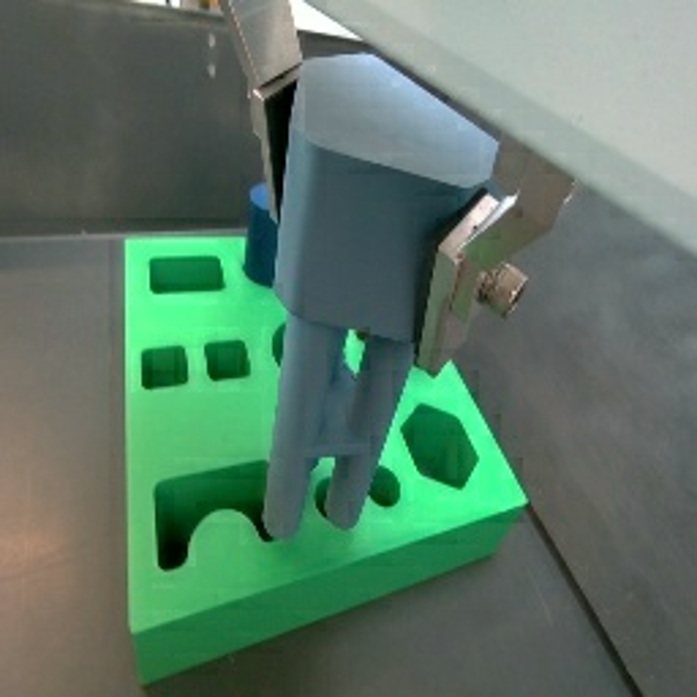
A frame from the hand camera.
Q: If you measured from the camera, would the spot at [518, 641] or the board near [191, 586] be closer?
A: the board near [191, 586]
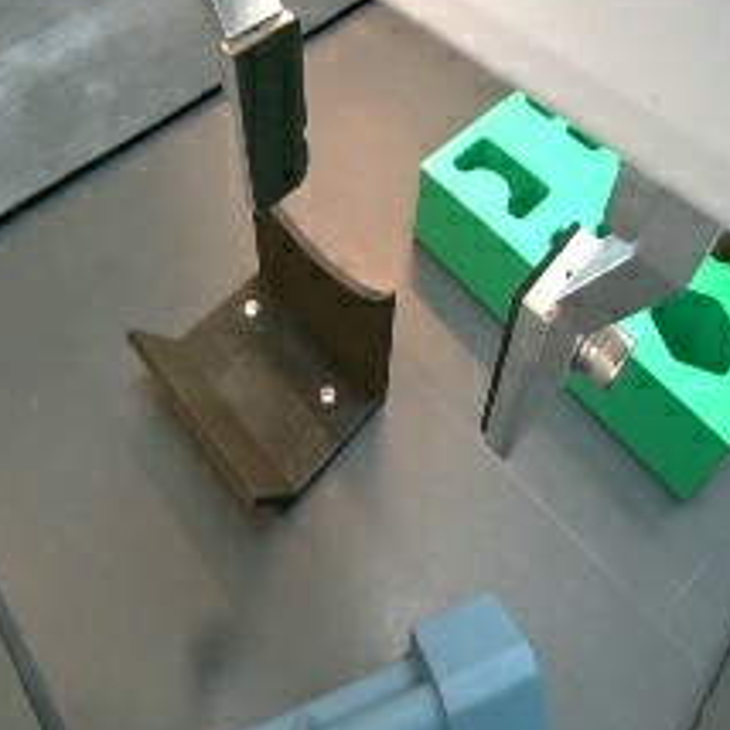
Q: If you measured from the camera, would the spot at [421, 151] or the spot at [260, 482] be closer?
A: the spot at [260, 482]
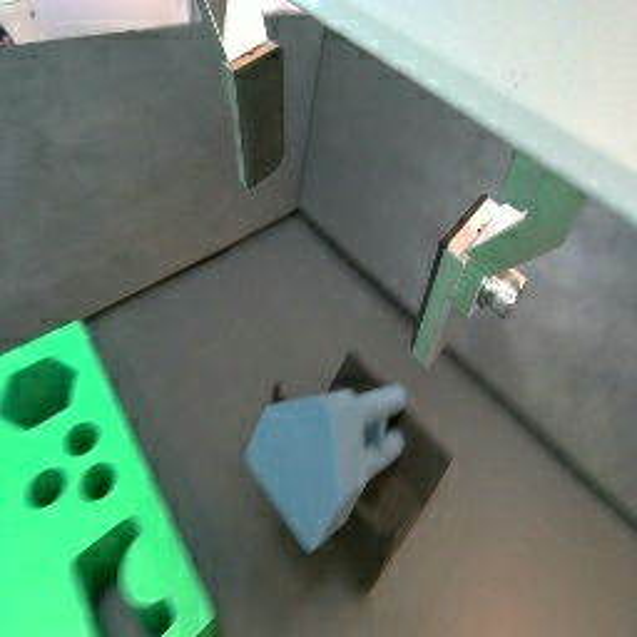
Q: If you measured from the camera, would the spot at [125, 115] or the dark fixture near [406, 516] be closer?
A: the dark fixture near [406, 516]
